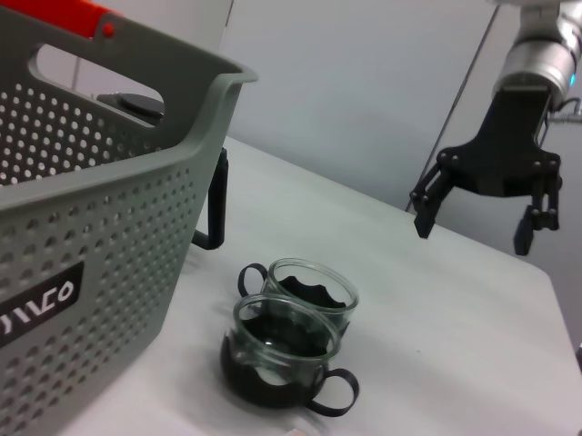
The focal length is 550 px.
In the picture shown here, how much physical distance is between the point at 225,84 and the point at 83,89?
1.246 feet

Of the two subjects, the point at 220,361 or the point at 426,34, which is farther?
the point at 426,34

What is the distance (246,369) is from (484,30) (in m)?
0.69

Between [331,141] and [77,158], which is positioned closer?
[77,158]

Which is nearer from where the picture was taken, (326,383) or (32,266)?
(32,266)

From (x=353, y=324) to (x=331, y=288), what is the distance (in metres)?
0.06

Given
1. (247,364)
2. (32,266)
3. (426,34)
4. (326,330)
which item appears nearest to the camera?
(32,266)

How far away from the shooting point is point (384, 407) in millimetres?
403

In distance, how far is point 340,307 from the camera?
17.99 inches

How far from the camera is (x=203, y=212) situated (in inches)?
22.52

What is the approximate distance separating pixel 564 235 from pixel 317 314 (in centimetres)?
64.7

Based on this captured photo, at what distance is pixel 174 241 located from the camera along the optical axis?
32.1cm

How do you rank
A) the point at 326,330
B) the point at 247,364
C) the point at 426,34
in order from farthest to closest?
the point at 426,34
the point at 326,330
the point at 247,364

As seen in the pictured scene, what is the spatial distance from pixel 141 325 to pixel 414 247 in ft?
1.61

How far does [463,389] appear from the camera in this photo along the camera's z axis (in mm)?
462

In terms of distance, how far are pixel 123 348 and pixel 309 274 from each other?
0.897 ft

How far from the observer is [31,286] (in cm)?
20.7

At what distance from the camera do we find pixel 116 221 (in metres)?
0.25

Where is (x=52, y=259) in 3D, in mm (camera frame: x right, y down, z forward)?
(-88, 14, 212)

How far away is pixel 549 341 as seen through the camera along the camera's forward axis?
2.005ft

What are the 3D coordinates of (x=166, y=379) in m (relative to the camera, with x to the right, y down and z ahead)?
(-0.075, 0.100, 0.355)

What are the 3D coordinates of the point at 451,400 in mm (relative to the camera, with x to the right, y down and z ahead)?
(131, 141, 441)

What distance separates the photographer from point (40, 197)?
0.18m
